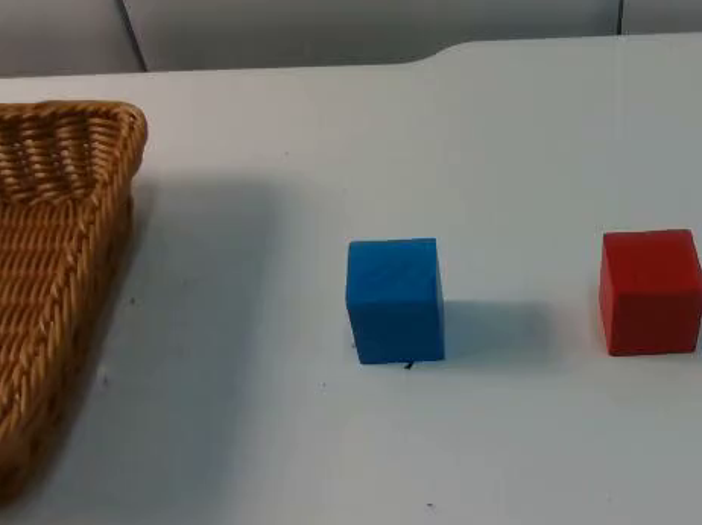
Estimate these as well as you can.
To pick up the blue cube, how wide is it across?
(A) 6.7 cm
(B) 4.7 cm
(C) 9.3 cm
(B) 4.7 cm
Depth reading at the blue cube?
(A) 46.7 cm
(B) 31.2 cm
(A) 46.7 cm
